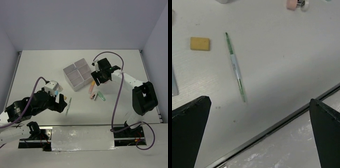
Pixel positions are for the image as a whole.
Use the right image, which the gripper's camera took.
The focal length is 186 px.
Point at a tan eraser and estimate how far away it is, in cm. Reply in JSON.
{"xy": [200, 44], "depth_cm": 33.3}
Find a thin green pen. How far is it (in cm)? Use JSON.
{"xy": [235, 66], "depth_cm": 35.4}
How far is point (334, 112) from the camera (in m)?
0.110
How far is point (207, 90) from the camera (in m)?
0.341
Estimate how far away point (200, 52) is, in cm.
34.3
